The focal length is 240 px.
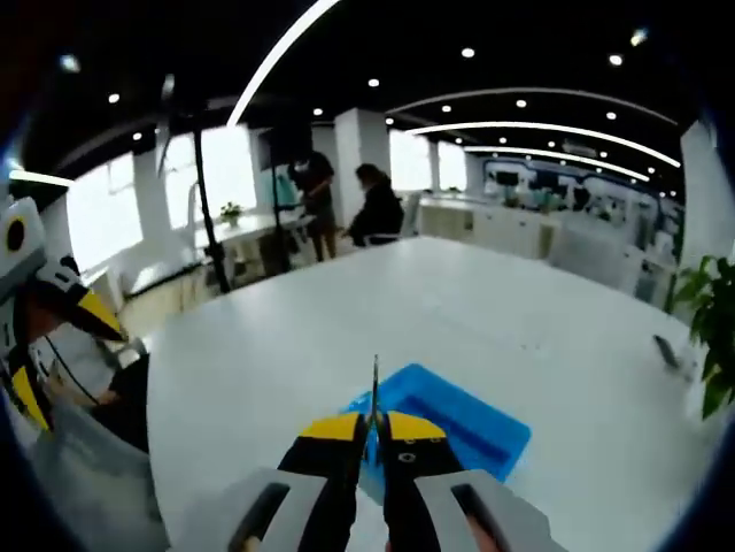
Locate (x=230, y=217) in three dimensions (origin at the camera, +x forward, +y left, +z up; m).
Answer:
(2.414, 1.645, 0.872)

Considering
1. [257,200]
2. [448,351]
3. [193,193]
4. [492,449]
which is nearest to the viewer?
[492,449]

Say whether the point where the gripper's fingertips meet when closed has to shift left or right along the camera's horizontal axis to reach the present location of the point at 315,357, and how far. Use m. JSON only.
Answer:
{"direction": "left", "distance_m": 0.097}

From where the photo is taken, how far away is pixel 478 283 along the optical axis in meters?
0.624

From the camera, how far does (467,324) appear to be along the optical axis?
449 millimetres

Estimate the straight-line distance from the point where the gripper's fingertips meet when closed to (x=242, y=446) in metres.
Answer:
0.229

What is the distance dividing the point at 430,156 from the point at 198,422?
600.5 centimetres

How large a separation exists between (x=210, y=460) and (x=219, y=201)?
155.75 inches

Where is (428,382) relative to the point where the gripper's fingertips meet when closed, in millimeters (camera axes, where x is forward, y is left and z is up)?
(147, -65, -46)

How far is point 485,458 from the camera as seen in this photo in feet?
0.662

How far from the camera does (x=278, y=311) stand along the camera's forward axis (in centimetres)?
53.7

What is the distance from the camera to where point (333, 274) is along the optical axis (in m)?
0.727

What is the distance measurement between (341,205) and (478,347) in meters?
4.021

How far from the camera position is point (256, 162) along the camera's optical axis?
10.671 ft

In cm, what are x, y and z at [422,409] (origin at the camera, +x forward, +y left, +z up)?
(27.6, -6.4, -14.7)

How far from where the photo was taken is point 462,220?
3.469 meters

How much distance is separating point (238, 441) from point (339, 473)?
270 mm

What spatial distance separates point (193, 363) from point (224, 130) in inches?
159.49

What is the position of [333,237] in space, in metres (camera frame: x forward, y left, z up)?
(2.685, 0.422, 0.622)

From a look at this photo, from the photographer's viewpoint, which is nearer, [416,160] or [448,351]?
[448,351]

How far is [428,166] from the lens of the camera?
5038 millimetres

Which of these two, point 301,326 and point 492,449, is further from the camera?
point 301,326

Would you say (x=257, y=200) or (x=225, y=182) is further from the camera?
(x=257, y=200)

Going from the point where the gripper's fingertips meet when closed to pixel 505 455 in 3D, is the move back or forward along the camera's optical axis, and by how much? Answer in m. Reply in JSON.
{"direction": "forward", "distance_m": 0.068}

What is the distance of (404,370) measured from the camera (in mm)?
288

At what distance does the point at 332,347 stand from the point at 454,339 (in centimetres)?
21.5

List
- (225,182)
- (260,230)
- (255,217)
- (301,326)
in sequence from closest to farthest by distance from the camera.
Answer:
1. (301,326)
2. (260,230)
3. (255,217)
4. (225,182)
